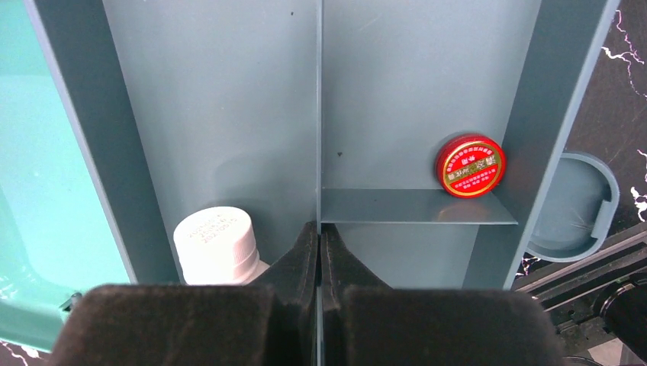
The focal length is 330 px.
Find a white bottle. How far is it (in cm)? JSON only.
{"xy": [214, 237], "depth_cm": 11.9}
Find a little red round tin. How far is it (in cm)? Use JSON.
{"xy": [470, 165], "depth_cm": 12.8}
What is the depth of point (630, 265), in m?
0.292
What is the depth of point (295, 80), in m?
0.121
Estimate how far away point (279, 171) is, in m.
0.137
